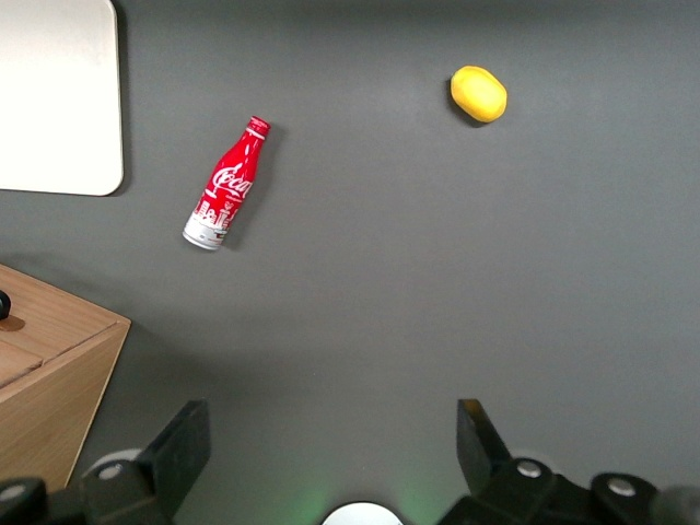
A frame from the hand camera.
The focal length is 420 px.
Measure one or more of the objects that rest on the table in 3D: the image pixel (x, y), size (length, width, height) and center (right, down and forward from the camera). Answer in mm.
1. red coca-cola bottle: [233, 176]; [185, 51, 48]; [-158, -105, 574] mm

